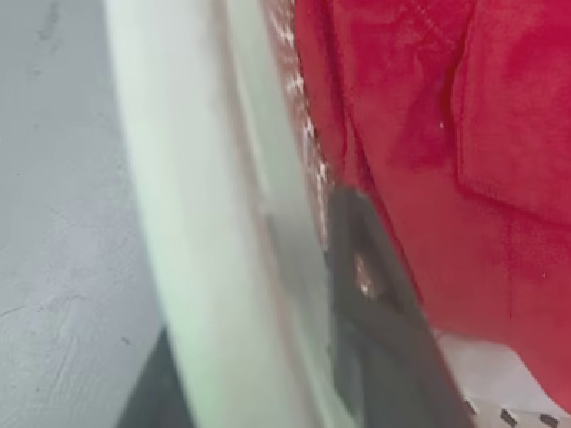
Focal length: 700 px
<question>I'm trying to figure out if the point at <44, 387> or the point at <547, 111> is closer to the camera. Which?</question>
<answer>the point at <547, 111></answer>
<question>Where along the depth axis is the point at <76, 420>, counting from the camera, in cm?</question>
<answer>35.9 cm</answer>
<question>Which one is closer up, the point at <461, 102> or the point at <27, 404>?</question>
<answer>the point at <461, 102></answer>
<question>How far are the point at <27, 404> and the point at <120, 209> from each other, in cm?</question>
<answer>11.0 cm</answer>
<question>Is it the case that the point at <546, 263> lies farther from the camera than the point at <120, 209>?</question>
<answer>no</answer>
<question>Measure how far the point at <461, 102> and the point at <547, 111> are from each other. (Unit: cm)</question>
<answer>2.5 cm</answer>
